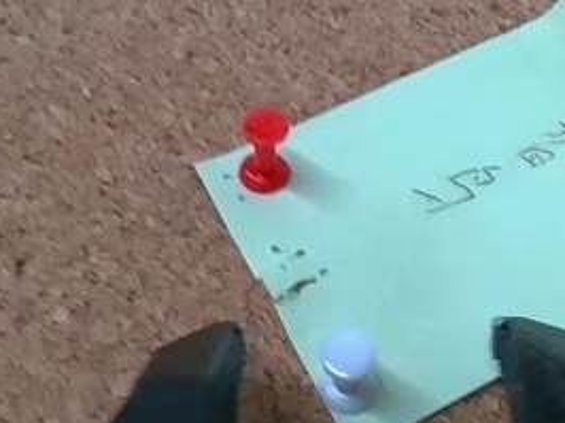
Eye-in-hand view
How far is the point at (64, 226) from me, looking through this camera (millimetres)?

123mm

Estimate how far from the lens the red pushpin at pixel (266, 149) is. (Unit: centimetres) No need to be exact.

12cm

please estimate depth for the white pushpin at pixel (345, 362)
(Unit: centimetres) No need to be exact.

11cm

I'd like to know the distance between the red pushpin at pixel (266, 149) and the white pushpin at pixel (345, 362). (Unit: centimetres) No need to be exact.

3cm

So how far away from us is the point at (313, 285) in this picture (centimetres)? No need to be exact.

12cm

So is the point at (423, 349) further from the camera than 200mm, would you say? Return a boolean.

False

